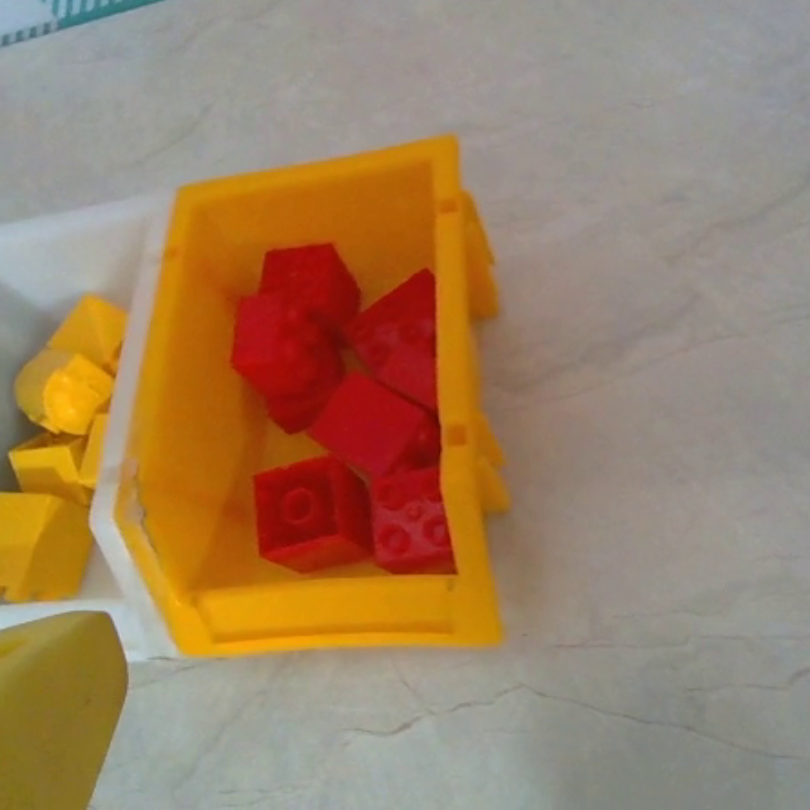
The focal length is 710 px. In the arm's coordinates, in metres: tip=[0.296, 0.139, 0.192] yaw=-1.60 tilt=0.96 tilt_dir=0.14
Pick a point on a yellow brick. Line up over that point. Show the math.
Yellow brick: at (31, 542)
Spot straight below the gripper: (592, 708)
Gap right in the picture ≈ -0.221 m
Gap up in the picture ≈ 0.064 m
Picture right, in the arm's axes = (cos(yaw), sin(yaw)) = (cos(-1.60), sin(-1.60)) = (-0.029, -1.000)
Picture up, in the arm's axes = (-sin(yaw), cos(yaw)) = (1.000, -0.029)
Move = gap right · picture right + gap up · picture up = -0.221 · (-0.029, -1.000) + 0.064 · (1.000, -0.029) = (0.070, 0.219) m
Target = tip + move = (0.296, 0.139) + (0.070, 0.219) = (0.366, 0.358) m
Distance to move = √(0.070² + 0.219²) = 0.230 m
Lined up before moving (within 0.02 m)? 0.230 ≥ 0.02, so no
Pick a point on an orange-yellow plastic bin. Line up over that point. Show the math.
Orange-yellow plastic bin: at (394, 211)
Spot straight below the gripper: (592, 708)
Gap right in the picture ≈ -0.060 m
Gap up in the picture ≈ 0.184 m
Picture right, in the arm's axes = (cos(yaw), sin(yaw)) = (cos(-1.60), sin(-1.60)) = (-0.029, -1.000)
Picture up, in the arm's axes = (-sin(yaw), cos(yaw)) = (1.000, -0.029)
Move = gap right · picture right + gap up · picture up = -0.060 · (-0.029, -1.000) + 0.184 · (1.000, -0.029) = (0.186, 0.055) m
Target = tip + move = (0.296, 0.139) + (0.186, 0.055) = (0.482, 0.194) m
Distance to move = √(0.186² + 0.055²) = 0.194 m
Lined up before moving (within 0.02 m)? 0.194 ≥ 0.02, so no
